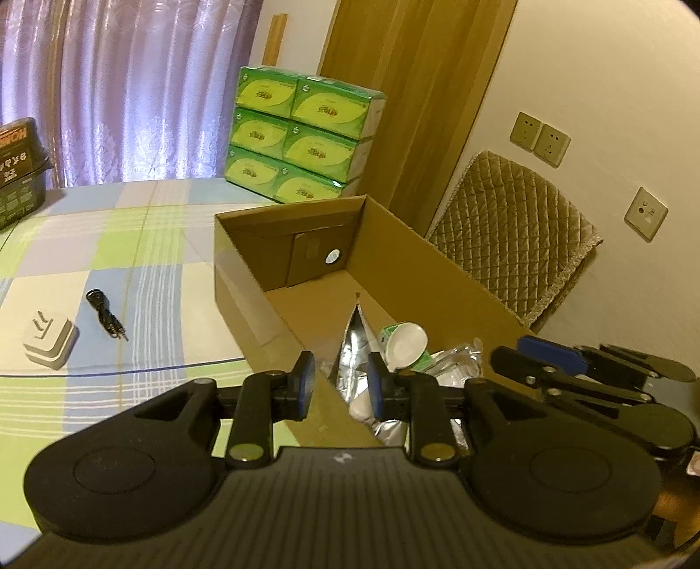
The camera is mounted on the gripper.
point (140, 266) z-depth ... 0.400 m
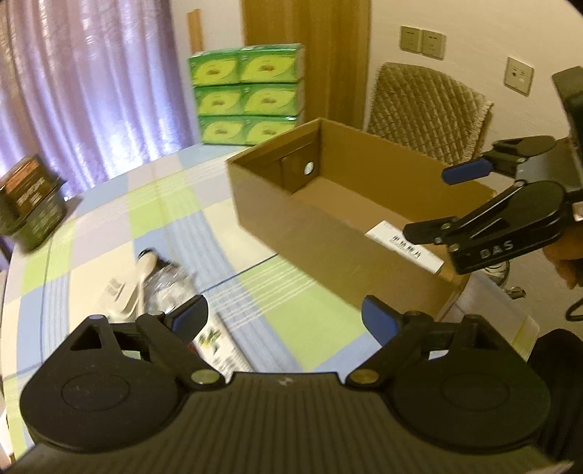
point (395, 438) z-depth ... 0.039 m
